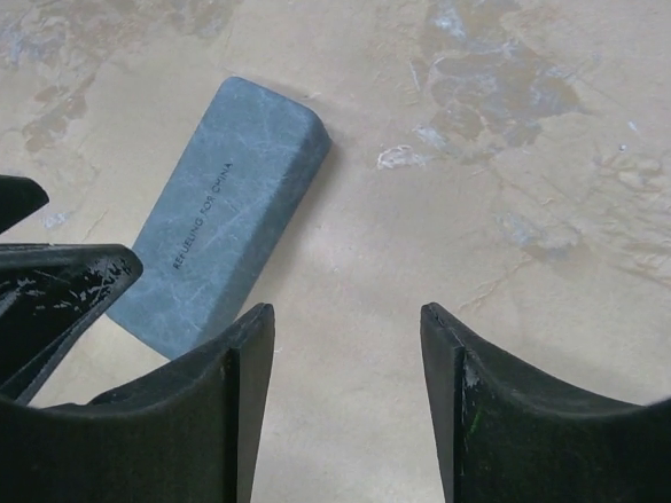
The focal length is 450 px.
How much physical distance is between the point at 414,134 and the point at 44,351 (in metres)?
0.213

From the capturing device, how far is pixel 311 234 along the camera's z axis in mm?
275

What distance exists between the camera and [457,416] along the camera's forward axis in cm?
9.7

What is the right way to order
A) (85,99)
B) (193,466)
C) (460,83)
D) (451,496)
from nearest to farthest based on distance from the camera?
1. (193,466)
2. (451,496)
3. (460,83)
4. (85,99)

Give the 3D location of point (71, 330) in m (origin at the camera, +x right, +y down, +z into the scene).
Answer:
(-0.082, 0.025, 0.140)

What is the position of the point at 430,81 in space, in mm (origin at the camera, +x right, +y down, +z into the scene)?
(57, -101, 269)

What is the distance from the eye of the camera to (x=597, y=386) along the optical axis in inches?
8.80

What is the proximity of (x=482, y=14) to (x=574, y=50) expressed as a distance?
5.7 centimetres

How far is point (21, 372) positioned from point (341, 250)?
0.171 m

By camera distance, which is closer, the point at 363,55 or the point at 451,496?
the point at 451,496

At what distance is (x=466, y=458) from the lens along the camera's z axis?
9.0cm

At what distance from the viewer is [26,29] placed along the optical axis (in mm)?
357

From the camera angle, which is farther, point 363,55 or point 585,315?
point 363,55

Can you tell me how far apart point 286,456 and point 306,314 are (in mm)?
83

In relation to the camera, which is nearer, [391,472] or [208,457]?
[208,457]

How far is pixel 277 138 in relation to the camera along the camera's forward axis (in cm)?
25.1

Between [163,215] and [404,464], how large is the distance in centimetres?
19.5

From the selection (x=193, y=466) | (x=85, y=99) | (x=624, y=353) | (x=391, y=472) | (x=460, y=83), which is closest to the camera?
(x=193, y=466)

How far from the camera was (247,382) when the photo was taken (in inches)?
4.21

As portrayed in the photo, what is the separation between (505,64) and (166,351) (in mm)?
252

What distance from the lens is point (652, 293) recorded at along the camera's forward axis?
22.3 centimetres

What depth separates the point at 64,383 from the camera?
305 millimetres

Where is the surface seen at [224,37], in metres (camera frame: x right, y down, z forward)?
(-0.076, -0.146, 0.311)
